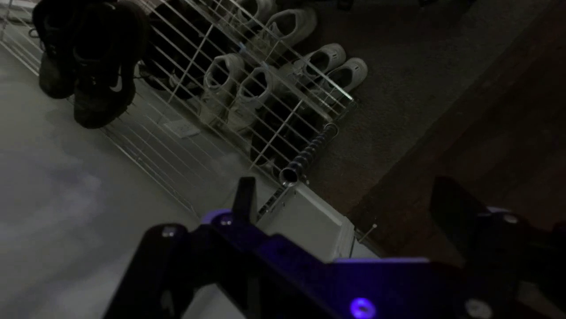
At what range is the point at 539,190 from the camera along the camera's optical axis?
3.562 feet

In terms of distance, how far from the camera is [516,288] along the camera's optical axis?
3.03 inches

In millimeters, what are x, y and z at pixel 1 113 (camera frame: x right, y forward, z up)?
(-636, 729, 106)

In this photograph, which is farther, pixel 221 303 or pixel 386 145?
pixel 386 145

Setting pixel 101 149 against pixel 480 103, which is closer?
pixel 101 149

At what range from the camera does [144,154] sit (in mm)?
892

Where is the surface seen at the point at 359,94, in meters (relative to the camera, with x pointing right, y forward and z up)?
(0.272, 1.183, 0.243)

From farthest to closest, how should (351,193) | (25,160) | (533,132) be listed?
(351,193), (533,132), (25,160)

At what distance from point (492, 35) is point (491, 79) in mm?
133

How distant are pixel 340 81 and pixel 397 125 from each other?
10.64 inches

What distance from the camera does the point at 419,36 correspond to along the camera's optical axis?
3.535ft

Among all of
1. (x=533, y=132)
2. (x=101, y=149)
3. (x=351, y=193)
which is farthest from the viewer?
(x=351, y=193)

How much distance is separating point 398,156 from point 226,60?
69.8 cm

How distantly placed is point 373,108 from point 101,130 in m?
0.880

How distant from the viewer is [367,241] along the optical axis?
131.1 centimetres

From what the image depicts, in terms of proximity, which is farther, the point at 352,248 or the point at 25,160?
the point at 352,248

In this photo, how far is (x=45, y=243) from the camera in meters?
0.568

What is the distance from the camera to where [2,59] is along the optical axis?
86.9 centimetres

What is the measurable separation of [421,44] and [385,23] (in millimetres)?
139

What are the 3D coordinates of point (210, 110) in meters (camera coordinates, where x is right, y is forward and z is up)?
(-0.250, 1.095, 0.168)

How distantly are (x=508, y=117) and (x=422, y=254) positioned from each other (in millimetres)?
580

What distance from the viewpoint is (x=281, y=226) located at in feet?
3.385

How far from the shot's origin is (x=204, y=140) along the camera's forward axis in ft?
3.804
